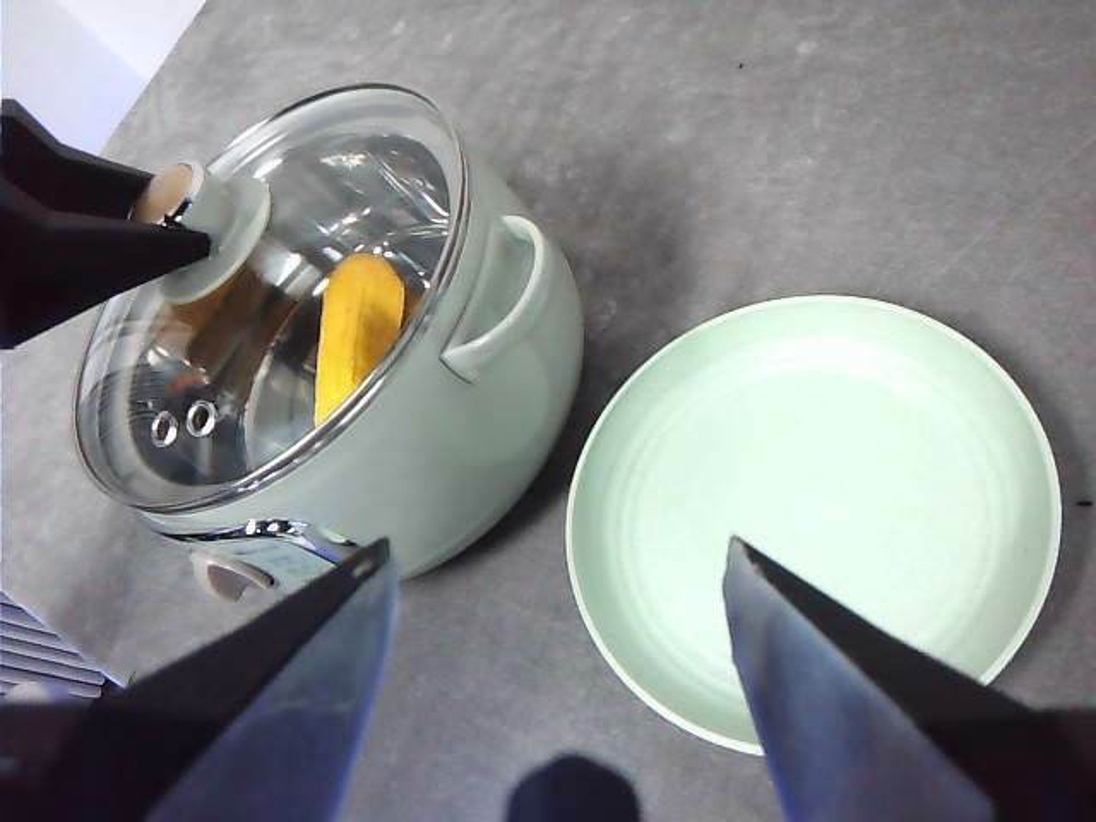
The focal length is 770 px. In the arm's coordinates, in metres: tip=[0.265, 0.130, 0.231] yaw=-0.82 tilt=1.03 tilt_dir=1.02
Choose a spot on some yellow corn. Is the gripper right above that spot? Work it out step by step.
Yellow corn: at (360, 336)
Spot straight below the gripper: (792, 774)
Error right in the image ~ -0.168 m
Error up in the image ~ 0.204 m
Image right, in the arm's axes = (cos(yaw), sin(yaw)) = (cos(-0.82), sin(-0.82)) = (0.682, -0.731)
Image up, in the arm's axes = (-sin(yaw), cos(yaw)) = (0.731, 0.682)
Move = error right * image right + error up * image up = -0.168 * (0.682, -0.731) + 0.204 * (0.731, 0.682) = (0.035, 0.262) m
Target = tip + move = (0.265, 0.130) + (0.035, 0.262) = (0.300, 0.392) m
Length of the move = sqrt(0.035**2 + 0.262**2) = 0.264 m
Lined up (within 0.02 m)? 0.264 >= 0.02, so no
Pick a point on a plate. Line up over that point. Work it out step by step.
Plate: at (824, 514)
Spot straight below the gripper: (792, 774)
Error right in the image ~ 0.033 m
Error up in the image ~ 0.099 m
Image right, in the arm's axes = (cos(yaw), sin(yaw)) = (cos(-0.82), sin(-0.82)) = (0.682, -0.731)
Image up, in the arm's axes = (-sin(yaw), cos(yaw)) = (0.731, 0.682)
Move = error right * image right + error up * image up = 0.033 * (0.682, -0.731) + 0.099 * (0.731, 0.682) = (0.095, 0.043) m
Target = tip + move = (0.265, 0.130) + (0.095, 0.043) = (0.360, 0.173) m
Length of the move = sqrt(0.095**2 + 0.043**2) = 0.104 m
Lined up before moving (within 0.02 m)? 0.104 >= 0.02, so no
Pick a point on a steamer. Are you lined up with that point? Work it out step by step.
Steamer: at (478, 428)
Spot straight below the gripper: (792, 774)
Error right in the image ~ -0.102 m
Error up in the image ~ 0.136 m
Image right, in the arm's axes = (cos(yaw), sin(yaw)) = (cos(-0.82), sin(-0.82)) = (0.682, -0.731)
Image up, in the arm's axes = (-sin(yaw), cos(yaw)) = (0.731, 0.682)
Move = error right * image right + error up * image up = -0.102 * (0.682, -0.731) + 0.136 * (0.731, 0.682) = (0.030, 0.167) m
Target = tip + move = (0.265, 0.130) + (0.030, 0.167) = (0.295, 0.297) m
Length of the move = sqrt(0.030**2 + 0.167**2) = 0.170 m
Lined up (within 0.02 m)? 0.170 >= 0.02, so no
